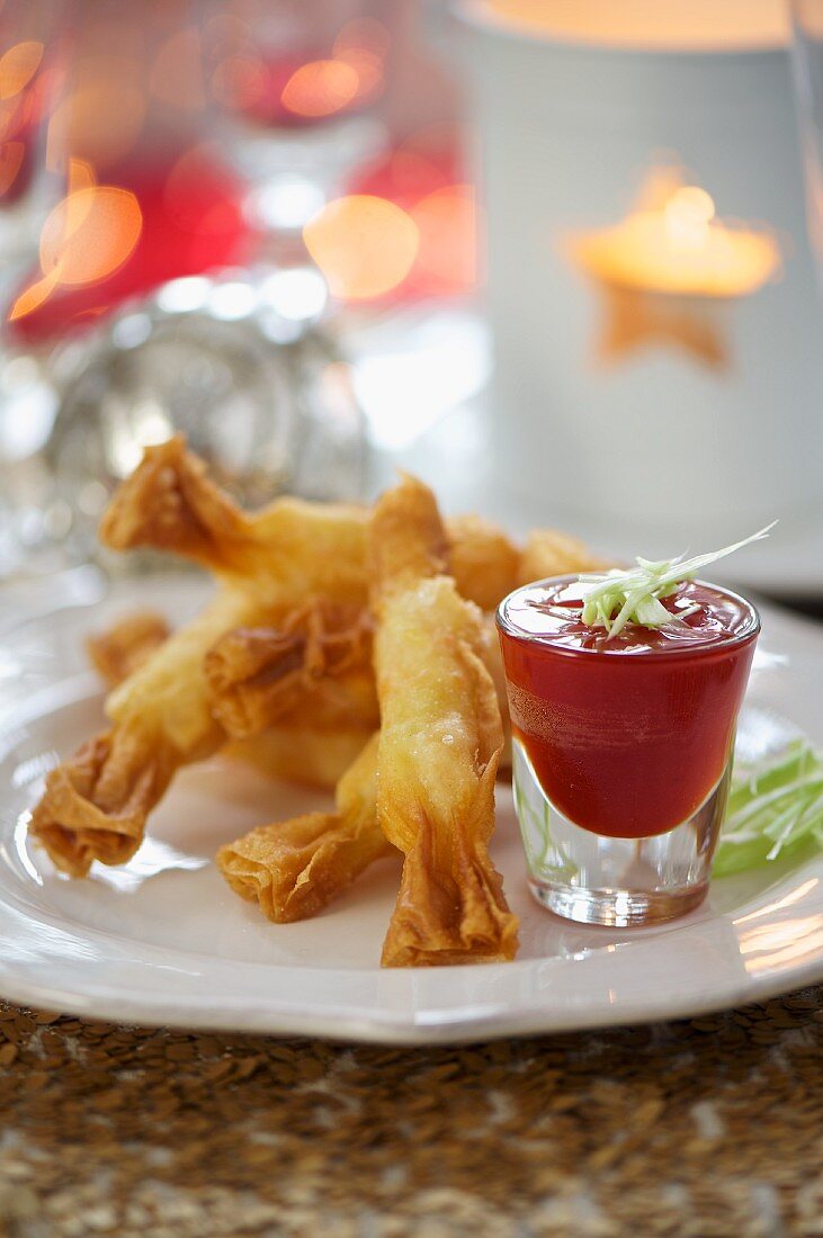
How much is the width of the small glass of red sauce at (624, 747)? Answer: It's about 56 millimeters across.
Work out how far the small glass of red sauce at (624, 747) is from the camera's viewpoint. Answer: About 430 millimeters from the camera.
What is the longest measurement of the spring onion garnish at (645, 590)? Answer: Somewhere around 42 millimeters.
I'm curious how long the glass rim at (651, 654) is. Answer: Best guess, 48 millimeters.
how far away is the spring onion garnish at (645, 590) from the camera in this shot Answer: Roughly 429 millimeters from the viewpoint.
